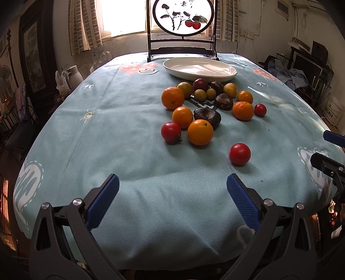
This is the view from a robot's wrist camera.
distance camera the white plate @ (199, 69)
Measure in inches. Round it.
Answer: 17 in, roughly.
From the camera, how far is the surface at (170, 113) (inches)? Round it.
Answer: 10 in, roughly.
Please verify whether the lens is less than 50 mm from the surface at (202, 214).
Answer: no
